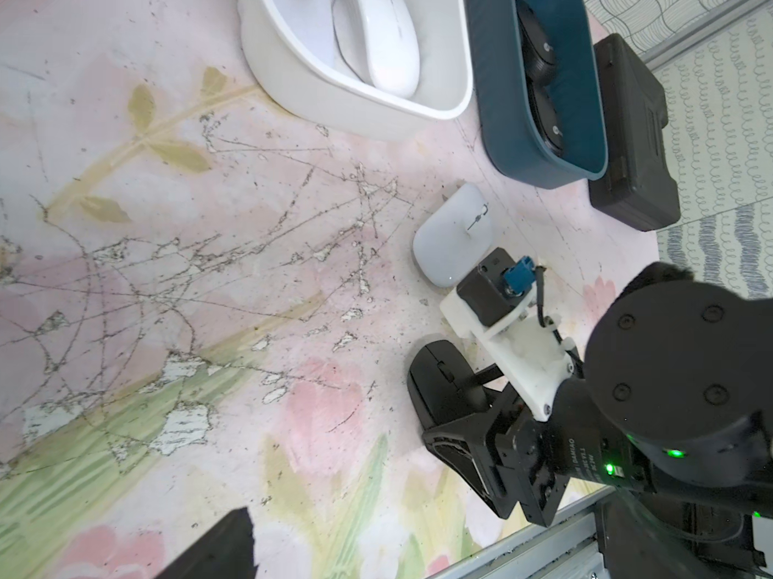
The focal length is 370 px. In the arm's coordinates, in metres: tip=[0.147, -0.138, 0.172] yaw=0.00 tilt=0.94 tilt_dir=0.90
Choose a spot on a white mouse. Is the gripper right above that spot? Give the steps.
White mouse: at (372, 23)
Where the gripper would land: (253, 461)
Gap right in the picture ≈ 0.046 m
Gap up in the picture ≈ 0.292 m
Picture right, in the arm's axes = (cos(yaw), sin(yaw)) = (cos(0.00), sin(0.00)) = (1.000, 0.000)
Picture up, in the arm's axes = (-sin(yaw), cos(yaw)) = (0.000, 1.000)
Move = gap right · picture right + gap up · picture up = 0.046 · (1.000, 0.000) + 0.292 · (0.000, 1.000) = (0.046, 0.292) m
Goal = tip + move = (0.147, -0.138) + (0.046, 0.292) = (0.193, 0.154) m
Length of the move = √(0.046² + 0.292²) = 0.296 m
Lined up (within 0.02 m)? 0.296 ≥ 0.02, so no
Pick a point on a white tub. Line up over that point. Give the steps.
White tub: at (317, 92)
Where the gripper would land: (253, 461)
Gap right in the picture ≈ 0.004 m
Gap up in the picture ≈ 0.205 m
Picture right, in the arm's axes = (cos(yaw), sin(yaw)) = (cos(0.00), sin(0.00)) = (1.000, 0.000)
Picture up, in the arm's axes = (-sin(yaw), cos(yaw)) = (0.000, 1.000)
Move = gap right · picture right + gap up · picture up = 0.004 · (1.000, 0.000) + 0.205 · (0.000, 1.000) = (0.004, 0.205) m
Goal = tip + move = (0.147, -0.138) + (0.004, 0.205) = (0.151, 0.067) m
Length of the move = √(0.004² + 0.205²) = 0.205 m
Lined up to begin with (within 0.02 m)? 0.205 ≥ 0.02, so no
